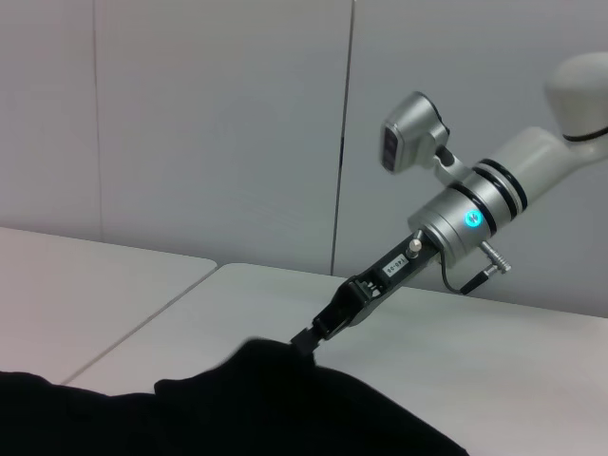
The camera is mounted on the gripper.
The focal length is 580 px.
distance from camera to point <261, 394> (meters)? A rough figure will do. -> 0.50 meters.
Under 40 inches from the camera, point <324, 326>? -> Yes.
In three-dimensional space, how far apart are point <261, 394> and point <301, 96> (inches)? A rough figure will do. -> 18 inches.
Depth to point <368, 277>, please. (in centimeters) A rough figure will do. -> 48 centimeters.
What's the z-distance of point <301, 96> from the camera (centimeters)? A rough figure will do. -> 81 centimeters.
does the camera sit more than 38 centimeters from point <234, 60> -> Yes.
